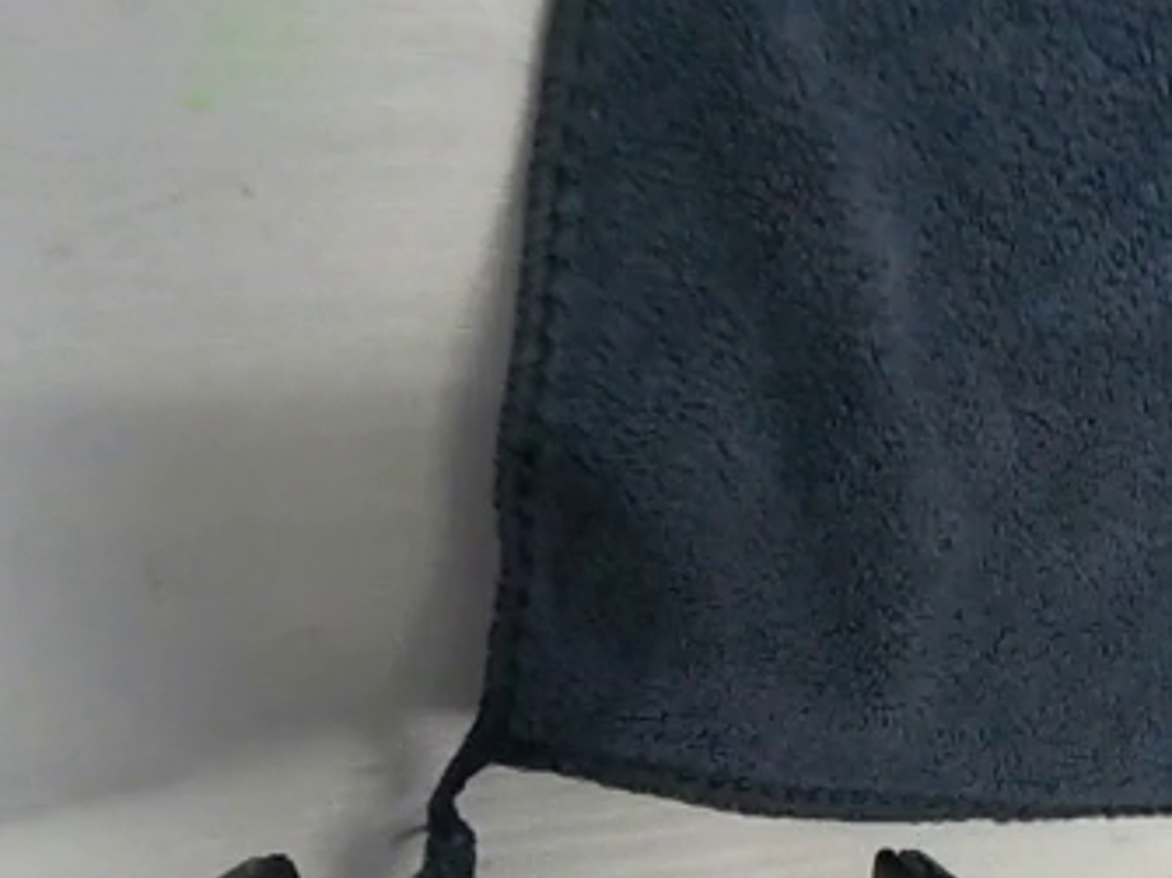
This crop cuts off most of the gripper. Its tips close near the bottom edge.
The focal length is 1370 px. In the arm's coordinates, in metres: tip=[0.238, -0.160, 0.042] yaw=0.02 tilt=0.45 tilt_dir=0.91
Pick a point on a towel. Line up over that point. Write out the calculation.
Towel: at (1142, 306)
Going straight down, the gripper lands at: (534, 752)
Offset right in the picture: about 0.083 m
Offset up in the picture: about 0.048 m
Picture right, in the arm's axes = (cos(yaw), sin(yaw)) = (cos(0.02), sin(0.02)) = (1.000, 0.020)
Picture up, in the arm's axes = (-sin(yaw), cos(yaw)) = (-0.020, 1.000)
Move = offset right * picture right + offset up * picture up = 0.083 * (1.000, 0.020) + 0.048 * (-0.020, 1.000) = (0.082, 0.050) m
New position = tip + move = (0.238, -0.160) + (0.082, 0.050) = (0.320, -0.110) m
Length of the move = sqrt(0.082^2 + 0.050^2) = 0.096 m
Lined up before the move (within 0.02 m)? 0.096 >= 0.02, so no
